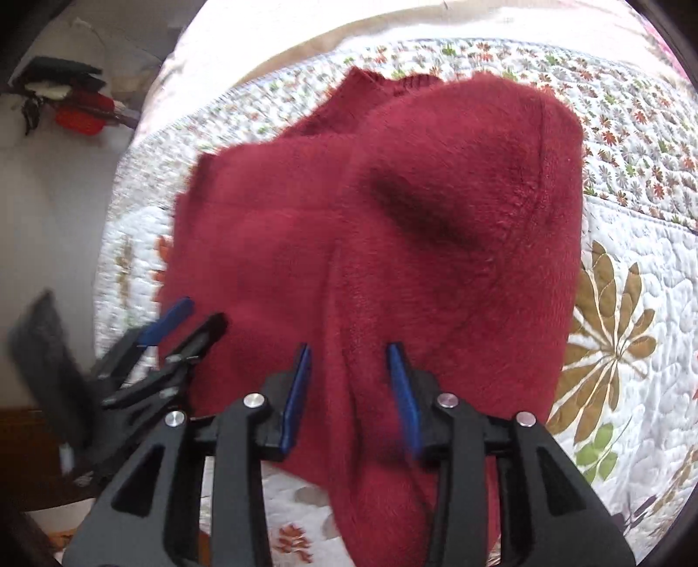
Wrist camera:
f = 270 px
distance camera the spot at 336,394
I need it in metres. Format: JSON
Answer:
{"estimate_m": 0.134}
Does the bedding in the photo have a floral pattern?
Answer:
Yes, it does.
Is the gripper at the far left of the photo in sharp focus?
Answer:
No, the gripper at the far left appears blurred.
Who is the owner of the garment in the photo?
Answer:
The photo cannot tell.
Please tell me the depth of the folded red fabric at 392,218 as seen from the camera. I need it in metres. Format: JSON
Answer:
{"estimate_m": 0.122}
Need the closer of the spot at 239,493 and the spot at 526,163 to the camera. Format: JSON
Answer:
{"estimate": "spot at 239,493"}
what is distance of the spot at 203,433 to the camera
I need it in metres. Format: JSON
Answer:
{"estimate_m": 0.062}
